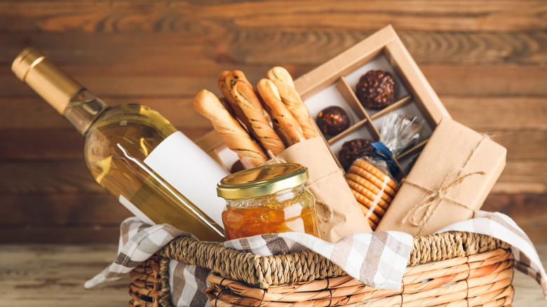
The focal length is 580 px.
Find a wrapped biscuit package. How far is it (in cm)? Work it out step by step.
Location: (446, 181)
Edge pixels: (397, 230), (489, 137)
Size in pixels = √((489 - 397)² + (230 - 137)²) = 131 px
Actual size ≈ 11.5 cm
Depth = focal length · actual size / size in pixels = 580 · 11.5 / 131 = 50.9 cm
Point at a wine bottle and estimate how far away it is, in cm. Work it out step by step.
Location: (134, 153)
Edge pixels: (18, 56), (222, 230)
Size in pixels = √((222 - 18)² + (230 - 56)²) = 268 px
Actual size ≈ 23.7 cm
Depth = focal length · actual size / size in pixels = 580 · 23.7 / 268 = 51.3 cm
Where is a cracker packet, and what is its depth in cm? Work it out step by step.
Location: (382, 166)
Edge pixels: (362, 212), (406, 114)
Size in pixels = √((406 - 362)² + (212 - 114)²) = 107 px
Actual size ≈ 10.2 cm
Depth = focal length · actual size / size in pixels = 580 · 10.2 / 107 = 55.3 cm
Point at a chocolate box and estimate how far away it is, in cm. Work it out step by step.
Location: (345, 97)
Edge pixels: (198, 141), (425, 78)
Size in pixels = √((425 - 198)² + (141 - 78)²) = 236 px
Actual size ≈ 25.2 cm
Depth = focal length · actual size / size in pixels = 580 · 25.2 / 236 = 61.9 cm
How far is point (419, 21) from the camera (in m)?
0.796
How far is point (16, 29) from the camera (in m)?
0.801
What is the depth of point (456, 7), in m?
0.797
